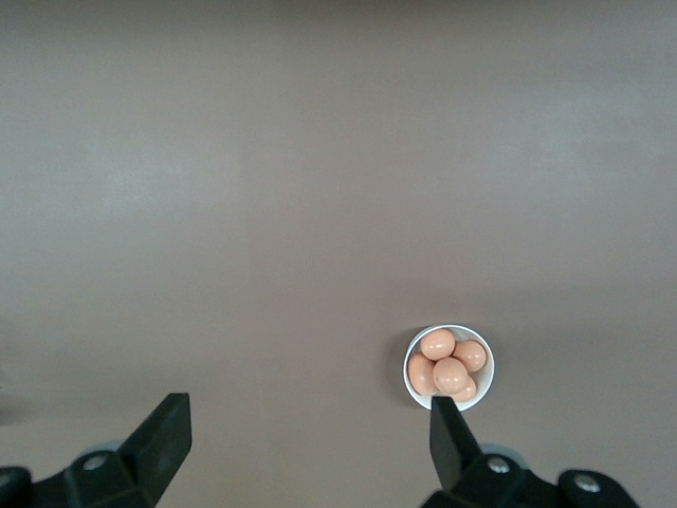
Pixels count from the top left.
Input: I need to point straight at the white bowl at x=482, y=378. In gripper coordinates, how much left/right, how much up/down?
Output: Right: 20 centimetres / down: 14 centimetres
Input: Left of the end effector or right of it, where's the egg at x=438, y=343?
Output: Right
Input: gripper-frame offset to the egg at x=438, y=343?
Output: Right: 14 centimetres / down: 9 centimetres / forward: 34 centimetres
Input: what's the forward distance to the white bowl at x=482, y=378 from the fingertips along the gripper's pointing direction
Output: 35 centimetres
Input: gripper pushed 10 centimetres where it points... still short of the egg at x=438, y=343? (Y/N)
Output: Y
